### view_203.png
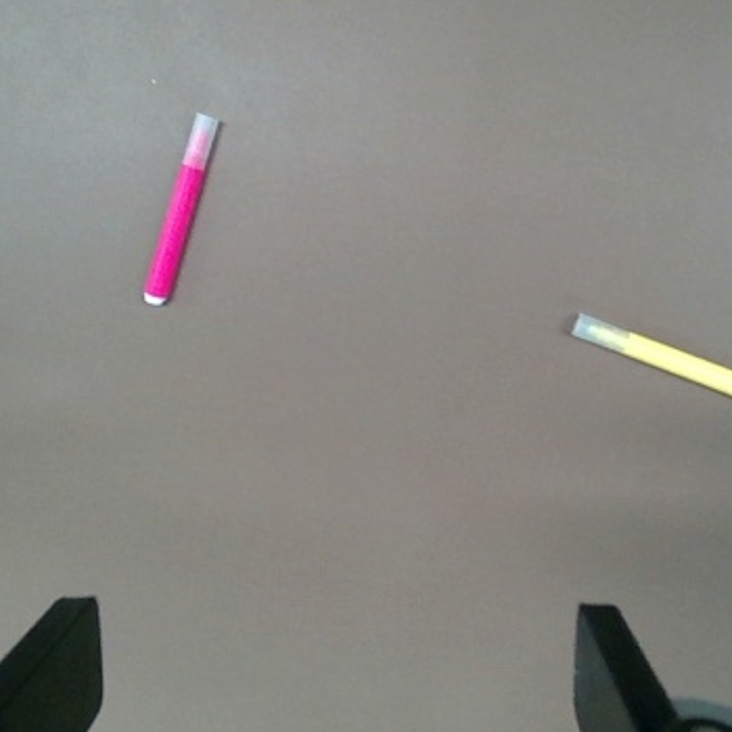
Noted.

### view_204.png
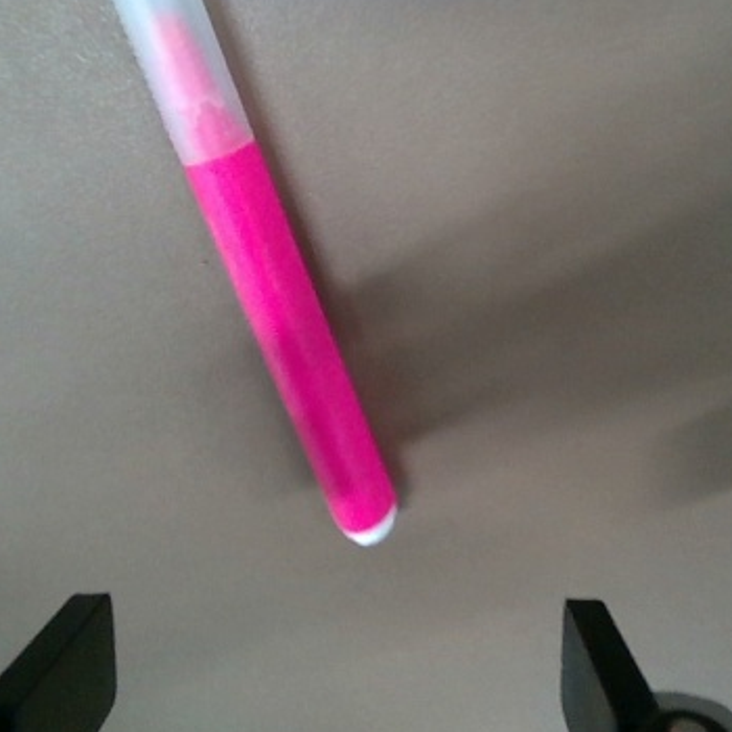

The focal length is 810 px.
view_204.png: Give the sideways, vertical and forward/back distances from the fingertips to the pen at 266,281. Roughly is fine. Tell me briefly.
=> Travel 0.02 m to the left, 0.07 m up and 0.01 m forward.
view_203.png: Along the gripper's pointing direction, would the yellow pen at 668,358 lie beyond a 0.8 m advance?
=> No.
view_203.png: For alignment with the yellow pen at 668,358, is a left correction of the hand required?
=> No.
